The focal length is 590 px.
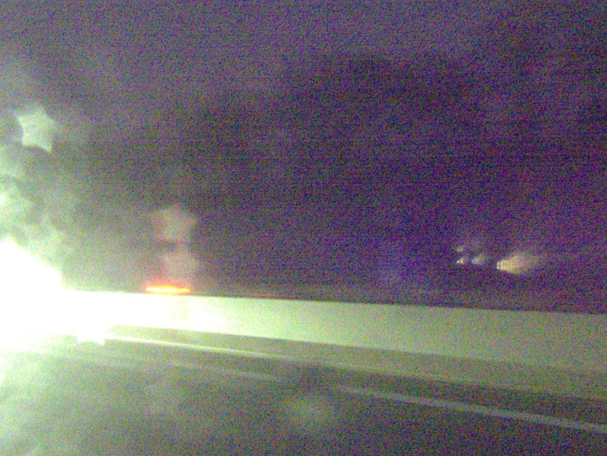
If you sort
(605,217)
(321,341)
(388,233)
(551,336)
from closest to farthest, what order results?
1. (551,336)
2. (321,341)
3. (605,217)
4. (388,233)

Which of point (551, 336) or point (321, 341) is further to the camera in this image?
point (321, 341)

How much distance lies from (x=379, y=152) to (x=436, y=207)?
10.3 metres

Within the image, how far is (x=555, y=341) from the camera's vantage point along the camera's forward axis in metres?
7.10

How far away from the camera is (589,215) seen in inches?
1418

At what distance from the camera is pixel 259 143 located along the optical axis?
52.9 metres

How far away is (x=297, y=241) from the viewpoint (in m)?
48.3

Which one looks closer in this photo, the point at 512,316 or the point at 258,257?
the point at 512,316

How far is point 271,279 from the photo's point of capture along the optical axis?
42.7m

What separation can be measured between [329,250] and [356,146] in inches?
307

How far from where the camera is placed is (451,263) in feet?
118

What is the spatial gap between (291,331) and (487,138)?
38.5 metres

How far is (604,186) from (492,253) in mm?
9151

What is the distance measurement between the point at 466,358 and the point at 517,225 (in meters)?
29.5

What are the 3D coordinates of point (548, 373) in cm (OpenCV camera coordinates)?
(270, 159, 704)

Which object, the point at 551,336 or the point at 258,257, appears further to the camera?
the point at 258,257

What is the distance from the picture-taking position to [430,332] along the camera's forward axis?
7865 mm

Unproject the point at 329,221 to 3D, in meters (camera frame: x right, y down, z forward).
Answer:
(1.77, -0.45, 43.57)

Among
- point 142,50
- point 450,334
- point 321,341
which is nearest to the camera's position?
point 142,50

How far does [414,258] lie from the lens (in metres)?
33.6

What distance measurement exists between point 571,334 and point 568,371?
1.31ft

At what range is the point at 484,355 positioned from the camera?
7.47m

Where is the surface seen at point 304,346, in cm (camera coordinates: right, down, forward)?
(-1, 171, 880)
